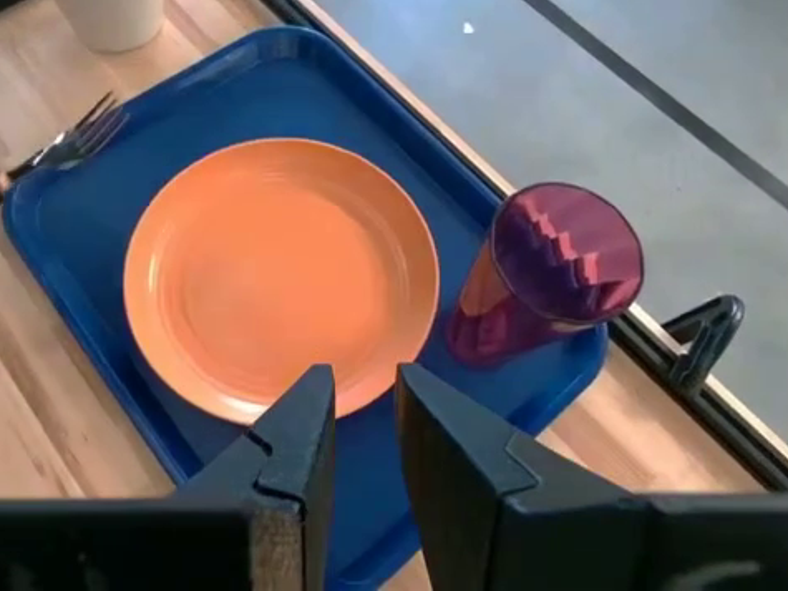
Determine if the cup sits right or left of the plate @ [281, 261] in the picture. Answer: right
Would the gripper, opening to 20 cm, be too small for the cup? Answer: no
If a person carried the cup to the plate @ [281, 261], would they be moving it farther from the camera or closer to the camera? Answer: farther
